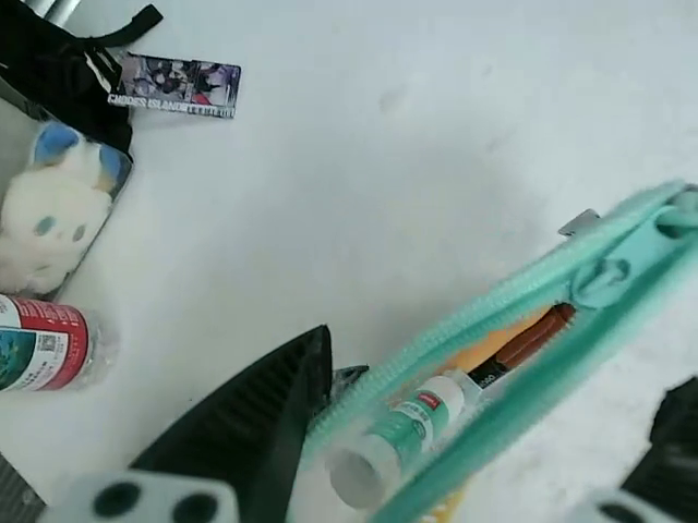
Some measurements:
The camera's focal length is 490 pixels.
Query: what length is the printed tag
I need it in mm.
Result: That's around 92 millimeters.
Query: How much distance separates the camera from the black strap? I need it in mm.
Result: Its depth is about 444 millimeters.
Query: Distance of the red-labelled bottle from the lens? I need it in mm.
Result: About 317 millimeters.
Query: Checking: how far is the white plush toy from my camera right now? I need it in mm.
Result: Approximately 359 millimeters.
